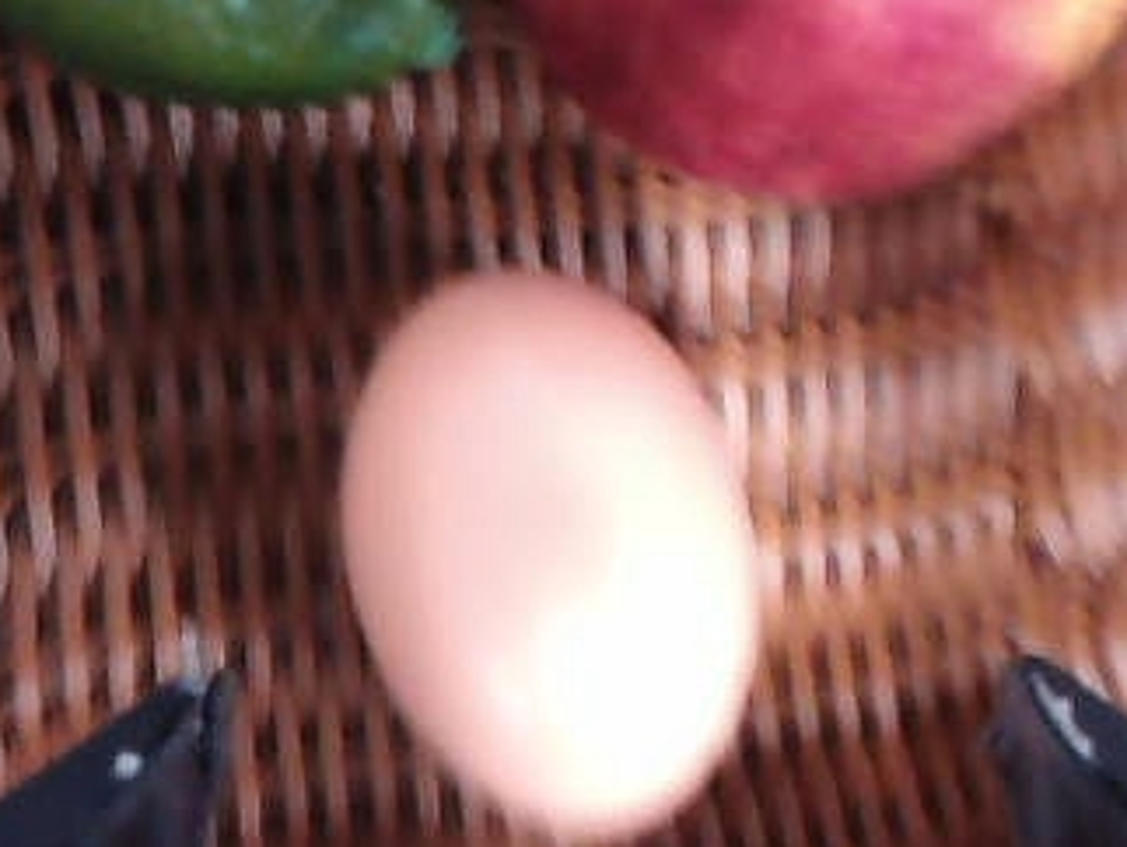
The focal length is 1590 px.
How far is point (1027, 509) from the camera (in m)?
0.209
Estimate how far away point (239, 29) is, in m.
0.156
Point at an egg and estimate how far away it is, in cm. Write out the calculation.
Pixel: (551, 551)
Edges: (547, 278), (547, 827)
Size in pixels = 827 - 278 = 549 px
Actual size ≈ 5.7 cm
Depth = focal length × actual size / size in pixels = 1590 × 5.7 / 549 = 16.5 cm
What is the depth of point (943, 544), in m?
0.208
